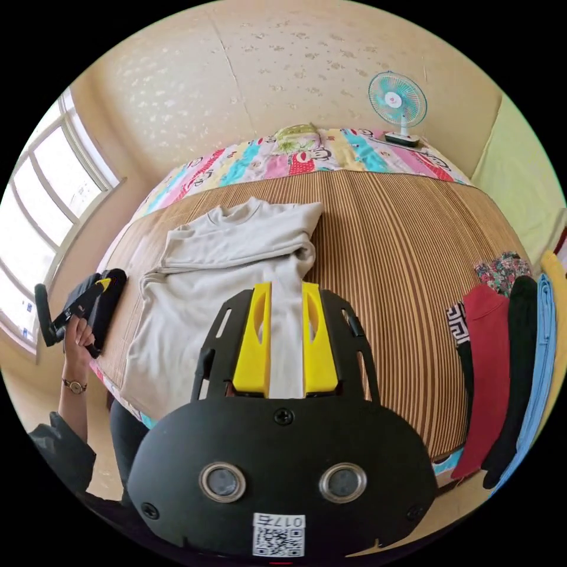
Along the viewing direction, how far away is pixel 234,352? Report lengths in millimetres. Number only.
71
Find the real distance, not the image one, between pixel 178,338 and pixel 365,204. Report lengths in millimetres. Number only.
579
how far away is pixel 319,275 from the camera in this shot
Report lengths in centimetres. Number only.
31.7
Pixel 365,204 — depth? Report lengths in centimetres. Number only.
39.0
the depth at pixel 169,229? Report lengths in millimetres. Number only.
564
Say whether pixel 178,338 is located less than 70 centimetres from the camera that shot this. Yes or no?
Yes
